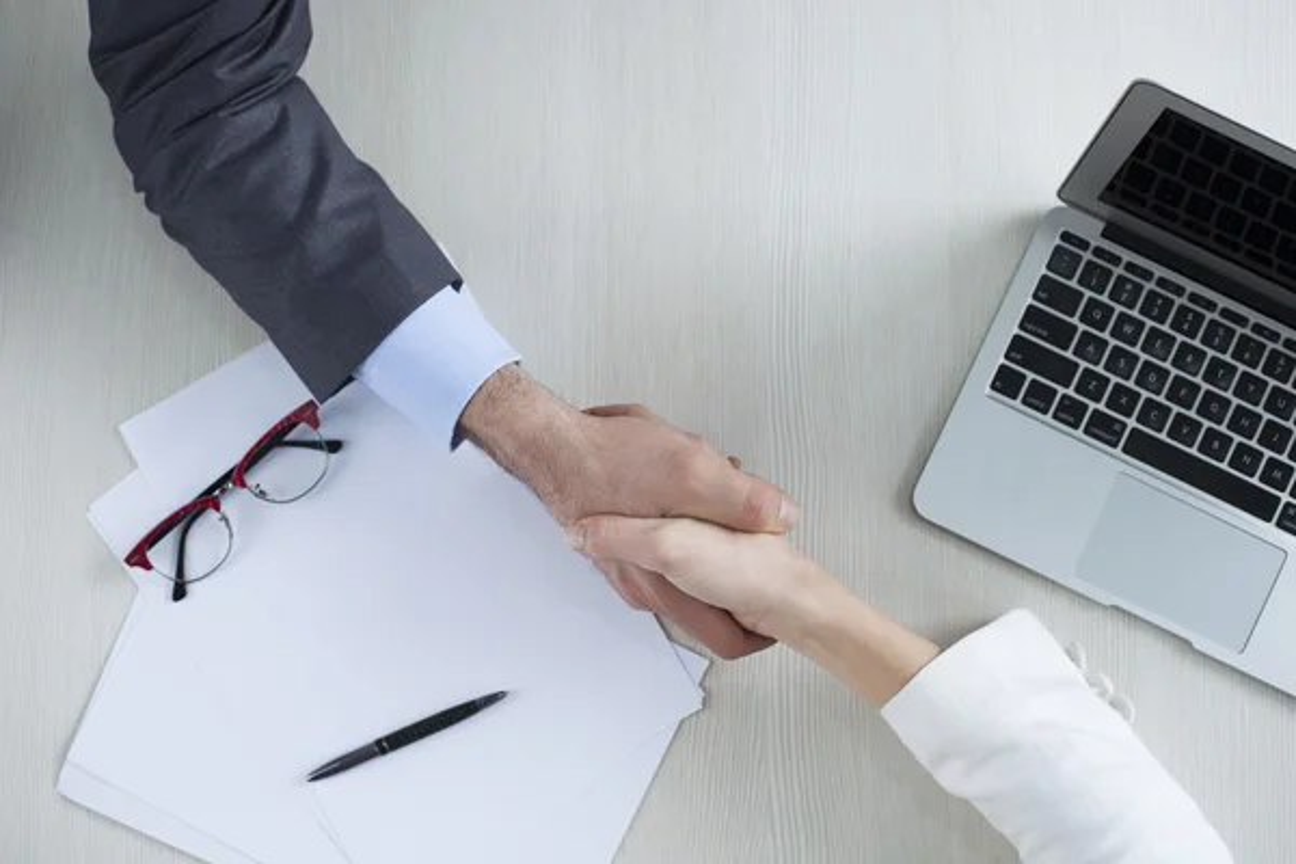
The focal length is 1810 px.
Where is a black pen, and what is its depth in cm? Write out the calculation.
Location: (407, 735)
Opposite edges: (307, 778), (506, 692)
Apparent size = sqrt((506 - 307)^2 + (778 - 692)^2) = 217 px
True size: about 12.2 cm
Depth = focal length * true size / apparent size = 1810 * 12.2 / 217 = 101.8 cm
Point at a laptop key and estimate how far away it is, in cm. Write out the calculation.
Location: (1202, 476)
Opposite edges: (1126, 441), (1294, 519)
Apparent size = sqrt((1294 - 1126)^2 + (519 - 441)^2) = 185 px
True size: about 10.5 cm
Depth = focal length * true size / apparent size = 1810 * 10.5 / 185 = 102.7 cm
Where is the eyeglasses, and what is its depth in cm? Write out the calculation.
Location: (253, 474)
Opposite edges: (152, 571), (318, 430)
Apparent size = sqrt((318 - 152)^2 + (571 - 430)^2) = 218 px
True size: about 12.6 cm
Depth = focal length * true size / apparent size = 1810 * 12.6 / 218 = 104.6 cm
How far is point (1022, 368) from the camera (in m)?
1.04
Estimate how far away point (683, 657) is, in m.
1.03
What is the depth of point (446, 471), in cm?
104.9
